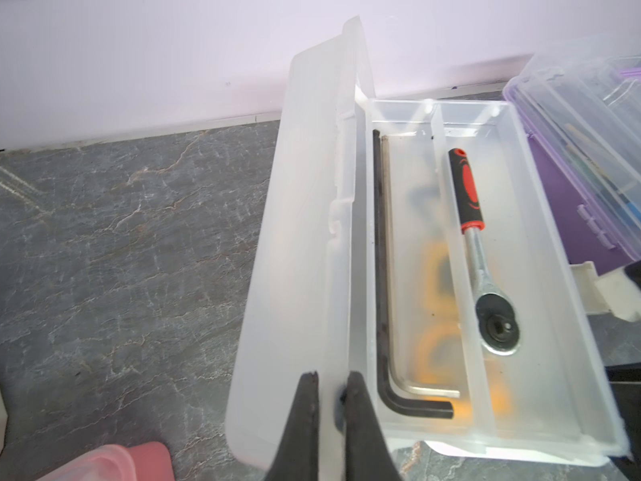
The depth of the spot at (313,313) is 0.129 meters.
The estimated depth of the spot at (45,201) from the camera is 0.380 meters.
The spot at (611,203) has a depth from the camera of 0.277 meters.
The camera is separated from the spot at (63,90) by 0.375 meters.
